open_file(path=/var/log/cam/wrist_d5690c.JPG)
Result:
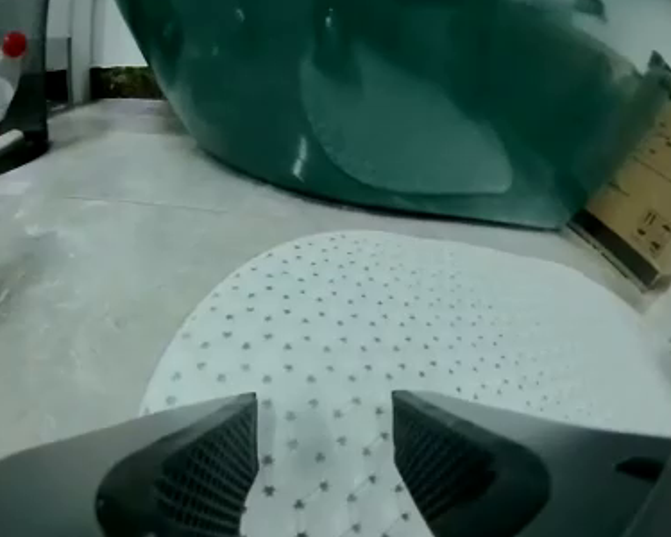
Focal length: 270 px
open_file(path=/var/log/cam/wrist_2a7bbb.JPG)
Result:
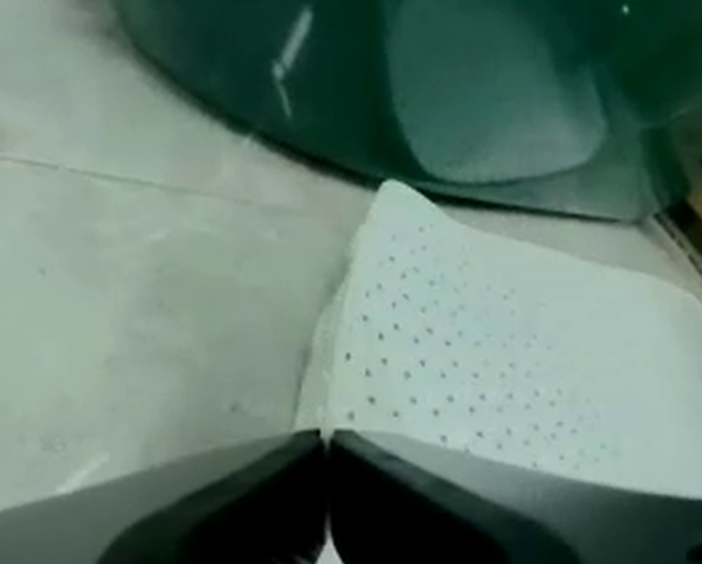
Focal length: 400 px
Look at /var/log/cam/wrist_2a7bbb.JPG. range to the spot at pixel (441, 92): 22 cm
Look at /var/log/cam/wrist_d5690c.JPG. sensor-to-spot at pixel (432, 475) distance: 8 cm
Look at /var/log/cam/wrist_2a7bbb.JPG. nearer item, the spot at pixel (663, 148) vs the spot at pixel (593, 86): The spot at pixel (593, 86)
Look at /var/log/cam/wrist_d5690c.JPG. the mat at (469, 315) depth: 22 cm
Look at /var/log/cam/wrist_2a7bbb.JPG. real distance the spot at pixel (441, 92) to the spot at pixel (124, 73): 24 cm
